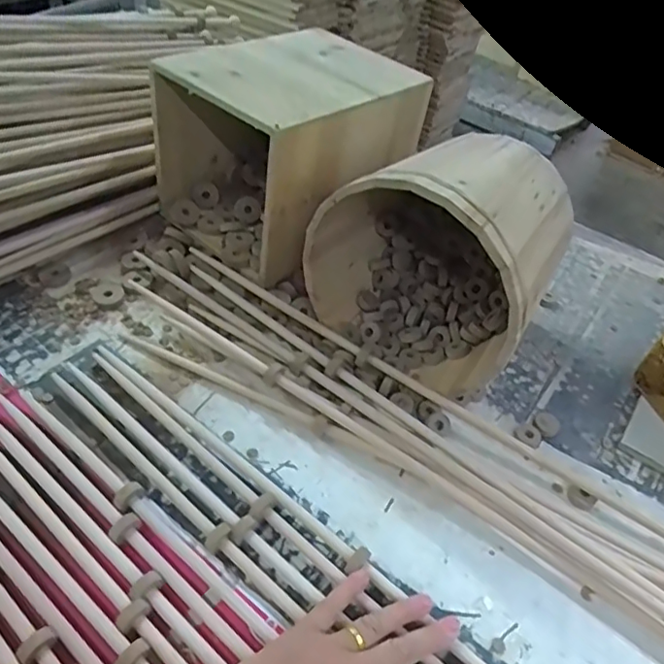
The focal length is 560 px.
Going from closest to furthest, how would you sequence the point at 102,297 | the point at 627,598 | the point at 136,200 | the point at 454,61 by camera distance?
the point at 627,598, the point at 102,297, the point at 136,200, the point at 454,61

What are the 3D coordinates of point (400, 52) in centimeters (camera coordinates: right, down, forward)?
(18.0, -73.6, 148.5)

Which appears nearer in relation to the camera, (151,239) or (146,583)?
(146,583)

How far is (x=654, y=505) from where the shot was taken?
0.543 meters

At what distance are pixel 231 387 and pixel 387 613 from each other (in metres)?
0.261

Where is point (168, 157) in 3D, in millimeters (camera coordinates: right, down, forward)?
(-198, -211, 681)

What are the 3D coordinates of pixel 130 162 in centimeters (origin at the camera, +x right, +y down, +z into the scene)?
(-24.8, -20.9, 69.4)

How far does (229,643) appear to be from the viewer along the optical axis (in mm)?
423

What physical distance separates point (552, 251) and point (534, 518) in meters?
0.255

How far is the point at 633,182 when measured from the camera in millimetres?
2060

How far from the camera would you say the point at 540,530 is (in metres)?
0.509

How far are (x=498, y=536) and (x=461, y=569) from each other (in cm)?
4.9

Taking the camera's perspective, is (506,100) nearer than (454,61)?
No

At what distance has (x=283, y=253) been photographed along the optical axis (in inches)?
25.44

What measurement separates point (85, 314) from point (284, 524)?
1.098ft

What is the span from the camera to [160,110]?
0.631 m

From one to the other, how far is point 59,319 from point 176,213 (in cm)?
18.9

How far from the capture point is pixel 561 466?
0.563 meters

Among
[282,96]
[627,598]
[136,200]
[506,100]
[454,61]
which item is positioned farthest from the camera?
[506,100]

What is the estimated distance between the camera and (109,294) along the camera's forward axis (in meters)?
0.647

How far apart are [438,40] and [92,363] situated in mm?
1350

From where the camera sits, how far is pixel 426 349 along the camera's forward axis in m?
0.620

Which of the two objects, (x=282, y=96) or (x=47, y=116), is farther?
(x=47, y=116)
